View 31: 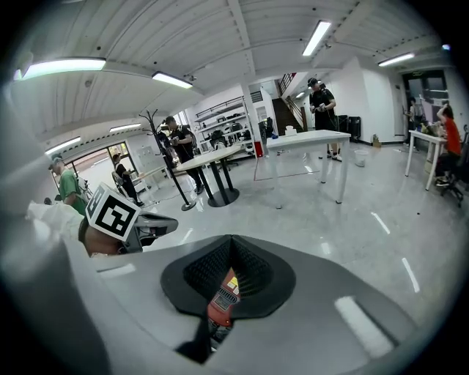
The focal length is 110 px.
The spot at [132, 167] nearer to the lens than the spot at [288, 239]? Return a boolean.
false
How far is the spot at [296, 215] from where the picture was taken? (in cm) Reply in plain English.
The depth is 103 centimetres.
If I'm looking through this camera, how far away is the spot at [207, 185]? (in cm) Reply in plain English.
That's 174 centimetres.
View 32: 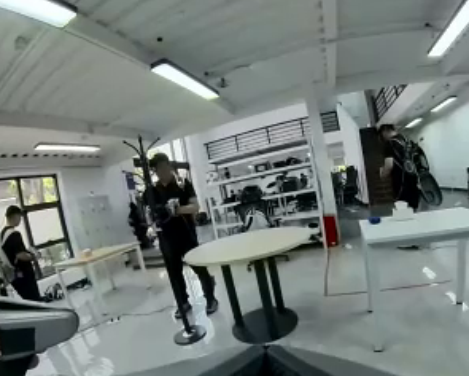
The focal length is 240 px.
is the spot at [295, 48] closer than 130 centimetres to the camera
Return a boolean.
false
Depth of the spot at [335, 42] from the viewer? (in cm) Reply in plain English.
Its depth is about 238 centimetres.
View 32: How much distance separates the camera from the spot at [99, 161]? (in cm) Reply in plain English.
Depth: 589 centimetres.
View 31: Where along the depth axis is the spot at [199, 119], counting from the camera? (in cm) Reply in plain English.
It's 326 centimetres away.
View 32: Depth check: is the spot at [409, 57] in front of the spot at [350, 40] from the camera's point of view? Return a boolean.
false
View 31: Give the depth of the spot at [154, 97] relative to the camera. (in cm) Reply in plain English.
About 227 centimetres from the camera.
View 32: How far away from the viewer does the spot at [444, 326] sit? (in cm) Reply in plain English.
100 centimetres, roughly.
